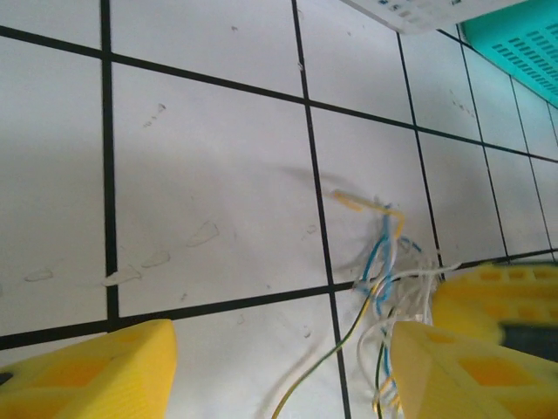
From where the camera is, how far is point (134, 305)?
121 mm

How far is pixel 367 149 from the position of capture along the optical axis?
21.0cm

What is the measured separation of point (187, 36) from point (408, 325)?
0.15 metres

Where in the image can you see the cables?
(384, 262)

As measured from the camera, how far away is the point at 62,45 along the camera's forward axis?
0.407 ft

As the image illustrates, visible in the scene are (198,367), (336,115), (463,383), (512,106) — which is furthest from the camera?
(512,106)

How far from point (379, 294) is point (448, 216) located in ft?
0.32

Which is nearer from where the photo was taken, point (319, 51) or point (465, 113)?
point (319, 51)

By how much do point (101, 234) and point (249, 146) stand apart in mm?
75

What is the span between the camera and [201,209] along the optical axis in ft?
0.47

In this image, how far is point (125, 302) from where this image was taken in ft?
0.39

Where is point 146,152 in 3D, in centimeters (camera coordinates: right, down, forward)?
(-5.1, -2.3, 13.4)

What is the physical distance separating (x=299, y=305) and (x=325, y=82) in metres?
0.13

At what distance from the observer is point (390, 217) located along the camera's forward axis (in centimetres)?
20.9

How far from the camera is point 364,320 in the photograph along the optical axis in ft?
0.59

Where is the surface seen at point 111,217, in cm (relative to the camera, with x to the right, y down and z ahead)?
(-5.9, 0.2, 12.2)

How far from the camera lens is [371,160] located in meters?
0.21

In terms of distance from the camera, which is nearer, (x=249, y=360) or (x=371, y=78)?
(x=249, y=360)
